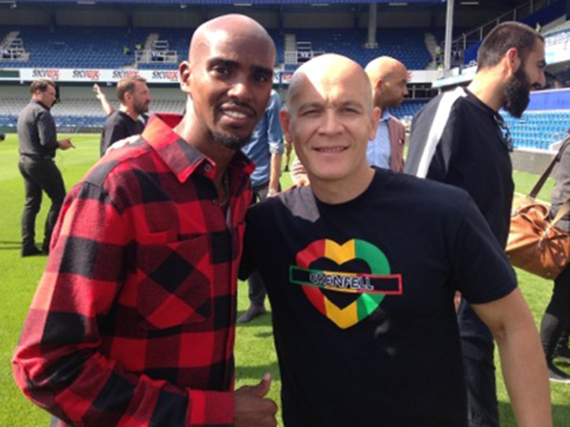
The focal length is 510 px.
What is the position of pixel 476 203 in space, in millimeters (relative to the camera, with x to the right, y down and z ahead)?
(986, -49, 2619)

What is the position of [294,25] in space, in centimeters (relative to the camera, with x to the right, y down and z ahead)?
(77, -1555, 4197)

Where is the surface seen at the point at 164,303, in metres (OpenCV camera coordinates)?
(-0.31, 0.23, 1.30)

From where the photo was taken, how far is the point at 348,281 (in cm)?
148

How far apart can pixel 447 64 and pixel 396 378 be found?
101ft

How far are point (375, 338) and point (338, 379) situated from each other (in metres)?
0.17

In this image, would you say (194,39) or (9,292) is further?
(9,292)

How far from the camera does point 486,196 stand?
2.56 meters

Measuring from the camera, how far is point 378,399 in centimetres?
148

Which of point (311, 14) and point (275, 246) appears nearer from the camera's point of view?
point (275, 246)

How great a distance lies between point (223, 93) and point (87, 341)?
0.75m

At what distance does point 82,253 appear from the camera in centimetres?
117

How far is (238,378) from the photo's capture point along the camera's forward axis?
3627 mm

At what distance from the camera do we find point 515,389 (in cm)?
142

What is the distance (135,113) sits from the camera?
217 inches

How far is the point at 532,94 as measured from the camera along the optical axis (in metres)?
19.2

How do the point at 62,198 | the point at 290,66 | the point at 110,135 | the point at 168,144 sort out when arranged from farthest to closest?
the point at 290,66 → the point at 62,198 → the point at 110,135 → the point at 168,144

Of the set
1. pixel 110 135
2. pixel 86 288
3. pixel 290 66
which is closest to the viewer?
pixel 86 288

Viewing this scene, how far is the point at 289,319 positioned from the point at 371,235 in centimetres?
38

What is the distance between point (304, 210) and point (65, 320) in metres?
0.76

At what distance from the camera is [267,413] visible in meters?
1.36

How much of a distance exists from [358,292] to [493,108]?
1.75m

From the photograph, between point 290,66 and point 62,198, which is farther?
point 290,66
